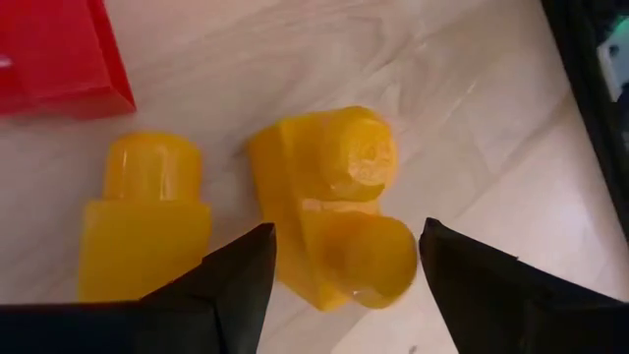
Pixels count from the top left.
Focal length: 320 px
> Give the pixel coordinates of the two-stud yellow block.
x=334, y=201
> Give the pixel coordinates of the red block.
x=54, y=49
